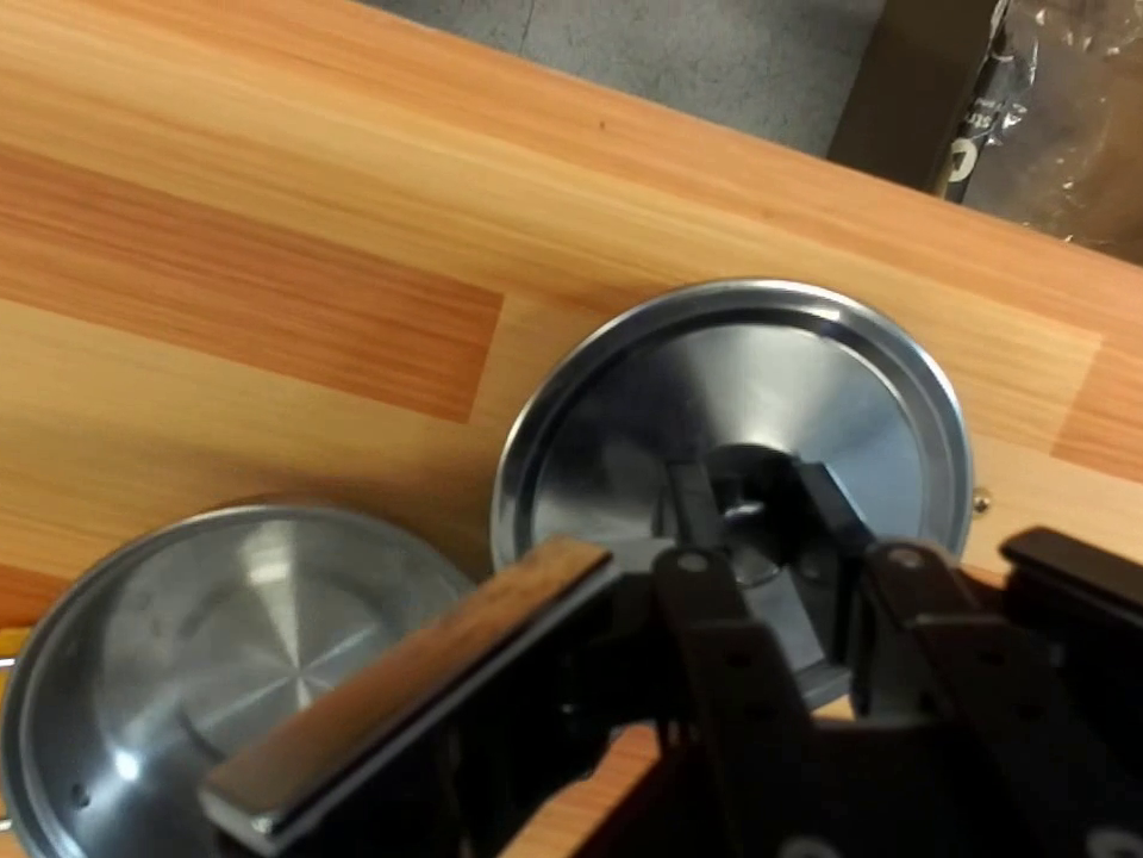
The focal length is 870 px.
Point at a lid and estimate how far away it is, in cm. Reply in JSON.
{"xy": [750, 373], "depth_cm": 17.1}
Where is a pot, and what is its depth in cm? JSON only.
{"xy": [105, 692], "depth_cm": 18.9}
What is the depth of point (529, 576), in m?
0.118
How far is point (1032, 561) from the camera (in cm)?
12.0
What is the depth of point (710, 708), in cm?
8.9
